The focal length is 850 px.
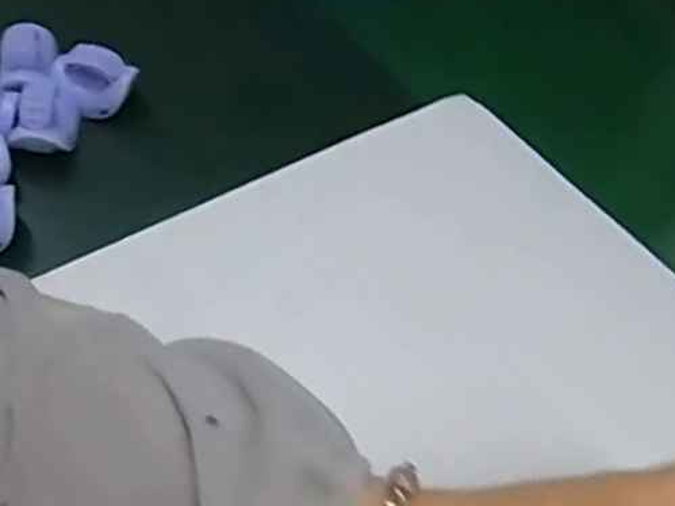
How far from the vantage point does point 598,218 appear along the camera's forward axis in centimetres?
61.0

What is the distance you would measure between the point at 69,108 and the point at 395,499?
0.251 meters

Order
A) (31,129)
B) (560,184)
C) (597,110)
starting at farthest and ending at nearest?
1. (597,110)
2. (560,184)
3. (31,129)

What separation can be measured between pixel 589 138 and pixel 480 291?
39.40 inches

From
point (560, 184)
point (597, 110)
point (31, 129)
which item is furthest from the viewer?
point (597, 110)

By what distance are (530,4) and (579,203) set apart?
0.966 m

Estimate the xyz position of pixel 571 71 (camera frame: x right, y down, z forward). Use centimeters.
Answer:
(40.0, -31.3, 151.1)

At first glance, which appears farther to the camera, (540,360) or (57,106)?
(540,360)

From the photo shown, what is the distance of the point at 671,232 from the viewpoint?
1.577 metres

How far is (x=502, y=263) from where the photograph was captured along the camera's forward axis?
0.624 meters

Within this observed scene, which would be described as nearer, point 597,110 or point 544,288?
point 544,288

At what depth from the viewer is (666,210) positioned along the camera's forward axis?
1.571m

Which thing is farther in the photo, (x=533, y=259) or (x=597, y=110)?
(x=597, y=110)

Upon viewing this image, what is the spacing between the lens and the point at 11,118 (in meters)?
0.393

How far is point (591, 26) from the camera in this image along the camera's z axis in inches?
58.20

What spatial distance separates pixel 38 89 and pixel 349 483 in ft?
0.810

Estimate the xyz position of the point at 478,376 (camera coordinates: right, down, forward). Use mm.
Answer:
(104, 92, 644)

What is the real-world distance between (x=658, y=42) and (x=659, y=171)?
0.221 meters

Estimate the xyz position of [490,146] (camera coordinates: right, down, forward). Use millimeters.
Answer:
(102, -71, 587)

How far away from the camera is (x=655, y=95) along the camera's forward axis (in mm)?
1505

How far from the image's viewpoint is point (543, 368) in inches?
25.05

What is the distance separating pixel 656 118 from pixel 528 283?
1.010 m

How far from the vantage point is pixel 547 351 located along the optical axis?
2.077 feet
